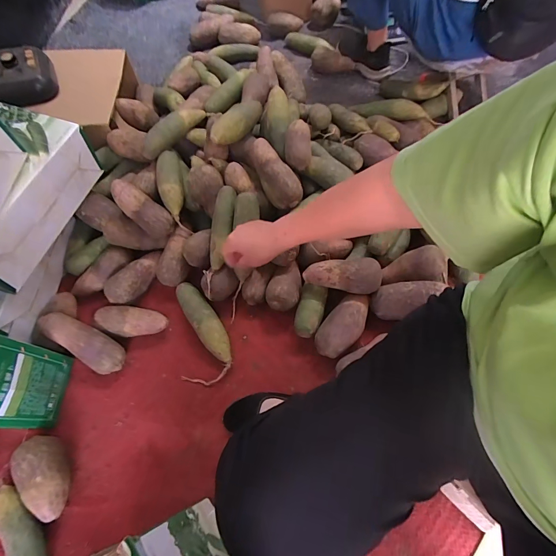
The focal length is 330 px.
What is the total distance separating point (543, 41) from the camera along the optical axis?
78.8 cm

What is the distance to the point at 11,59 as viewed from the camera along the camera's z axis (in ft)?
2.793

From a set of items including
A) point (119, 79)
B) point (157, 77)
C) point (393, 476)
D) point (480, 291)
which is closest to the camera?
point (393, 476)

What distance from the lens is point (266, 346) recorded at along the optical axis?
0.731 m

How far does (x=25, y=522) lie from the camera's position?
0.558 meters

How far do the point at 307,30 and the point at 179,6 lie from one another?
587 mm

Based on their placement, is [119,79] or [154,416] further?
[119,79]

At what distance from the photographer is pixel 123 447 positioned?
2.137 ft

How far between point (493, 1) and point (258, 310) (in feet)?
2.881

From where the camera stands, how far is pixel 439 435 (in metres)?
0.310

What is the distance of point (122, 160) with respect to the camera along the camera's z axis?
881 mm

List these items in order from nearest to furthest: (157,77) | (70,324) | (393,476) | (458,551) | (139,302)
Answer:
1. (393,476)
2. (458,551)
3. (70,324)
4. (139,302)
5. (157,77)

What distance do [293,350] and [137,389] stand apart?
13.67 inches

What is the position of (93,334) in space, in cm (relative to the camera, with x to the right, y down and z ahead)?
(-39.1, 11.9, 69.2)

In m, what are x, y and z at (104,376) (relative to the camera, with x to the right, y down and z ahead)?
(-0.379, 0.216, 0.712)

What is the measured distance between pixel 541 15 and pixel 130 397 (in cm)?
124.4

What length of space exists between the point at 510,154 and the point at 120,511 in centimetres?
76.0

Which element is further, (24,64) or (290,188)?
(24,64)

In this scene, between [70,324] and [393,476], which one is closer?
[393,476]

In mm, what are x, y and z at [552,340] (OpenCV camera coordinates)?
(174, 40, 206)

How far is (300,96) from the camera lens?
40.46 inches

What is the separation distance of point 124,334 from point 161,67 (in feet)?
3.539

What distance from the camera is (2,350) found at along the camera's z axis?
529mm
